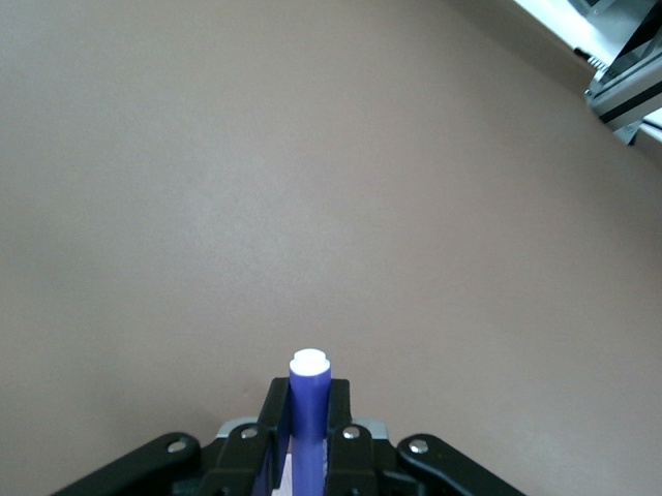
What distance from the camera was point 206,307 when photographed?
315mm

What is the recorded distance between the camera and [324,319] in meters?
0.330

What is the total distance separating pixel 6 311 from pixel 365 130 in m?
0.317

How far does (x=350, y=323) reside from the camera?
334 millimetres

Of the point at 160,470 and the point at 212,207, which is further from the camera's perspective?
the point at 212,207

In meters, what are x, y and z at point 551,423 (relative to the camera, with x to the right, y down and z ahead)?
(0.193, 0.151, 0.352)

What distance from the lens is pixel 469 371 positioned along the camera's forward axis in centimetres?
34.5

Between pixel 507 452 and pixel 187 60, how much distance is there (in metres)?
0.435

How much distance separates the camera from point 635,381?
1.222ft

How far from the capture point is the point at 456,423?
336 mm

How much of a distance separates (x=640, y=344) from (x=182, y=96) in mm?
478

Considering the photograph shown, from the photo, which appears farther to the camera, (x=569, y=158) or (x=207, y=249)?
(x=569, y=158)

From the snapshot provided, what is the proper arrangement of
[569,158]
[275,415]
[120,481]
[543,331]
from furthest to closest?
[569,158], [543,331], [275,415], [120,481]

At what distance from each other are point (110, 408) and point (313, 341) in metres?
0.158

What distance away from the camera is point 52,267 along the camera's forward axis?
30.0 centimetres

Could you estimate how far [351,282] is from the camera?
13.36 inches

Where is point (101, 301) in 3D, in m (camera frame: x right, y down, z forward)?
(-0.176, 0.037, 0.302)

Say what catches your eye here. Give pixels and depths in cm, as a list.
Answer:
- dark purple pen (310, 377): 14.5 cm
